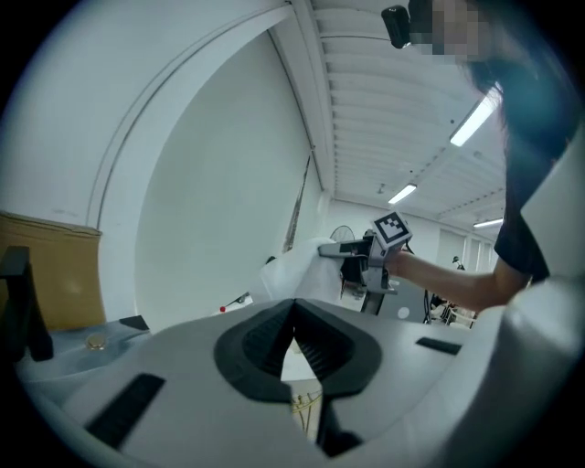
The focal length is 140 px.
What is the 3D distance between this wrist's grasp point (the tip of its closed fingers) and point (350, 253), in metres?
0.20

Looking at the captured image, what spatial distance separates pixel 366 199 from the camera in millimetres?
3797

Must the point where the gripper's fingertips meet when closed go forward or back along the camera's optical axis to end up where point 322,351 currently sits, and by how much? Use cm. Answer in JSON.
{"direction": "back", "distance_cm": 4.0}

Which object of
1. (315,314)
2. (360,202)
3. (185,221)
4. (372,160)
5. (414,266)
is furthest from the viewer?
(360,202)

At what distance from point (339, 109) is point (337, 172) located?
5.465 ft

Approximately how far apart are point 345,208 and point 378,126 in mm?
2637

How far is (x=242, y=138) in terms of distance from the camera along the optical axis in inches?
27.78

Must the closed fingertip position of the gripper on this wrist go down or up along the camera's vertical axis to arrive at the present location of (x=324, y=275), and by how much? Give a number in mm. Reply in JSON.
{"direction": "down", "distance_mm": 46}

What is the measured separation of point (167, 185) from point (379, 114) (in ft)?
7.40

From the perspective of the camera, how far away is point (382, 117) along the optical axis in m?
1.30

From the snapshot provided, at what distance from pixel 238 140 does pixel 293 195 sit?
1.14 meters

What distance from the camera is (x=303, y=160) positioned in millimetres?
1835

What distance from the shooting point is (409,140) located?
4.751 ft

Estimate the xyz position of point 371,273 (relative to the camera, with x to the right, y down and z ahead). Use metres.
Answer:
(0.155, 0.085, 0.244)

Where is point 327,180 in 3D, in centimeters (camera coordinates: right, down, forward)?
(82.5, -120.3, 310.3)

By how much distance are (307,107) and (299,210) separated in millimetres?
1410

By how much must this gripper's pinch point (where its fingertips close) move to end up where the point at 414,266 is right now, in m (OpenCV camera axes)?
(0.252, 0.023, 0.123)

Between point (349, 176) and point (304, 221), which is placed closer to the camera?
point (304, 221)

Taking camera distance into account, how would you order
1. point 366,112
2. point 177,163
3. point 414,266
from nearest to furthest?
point 414,266 → point 177,163 → point 366,112

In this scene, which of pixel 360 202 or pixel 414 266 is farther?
pixel 360 202

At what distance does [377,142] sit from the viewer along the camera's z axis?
175.5cm

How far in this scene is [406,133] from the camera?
1.37 m

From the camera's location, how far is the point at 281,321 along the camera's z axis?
3.43 inches

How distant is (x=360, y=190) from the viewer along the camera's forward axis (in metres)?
3.55

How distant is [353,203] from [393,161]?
198.9cm

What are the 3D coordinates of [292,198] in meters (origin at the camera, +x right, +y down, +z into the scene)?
(0.000, -0.425, 1.775)

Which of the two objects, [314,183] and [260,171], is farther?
[314,183]
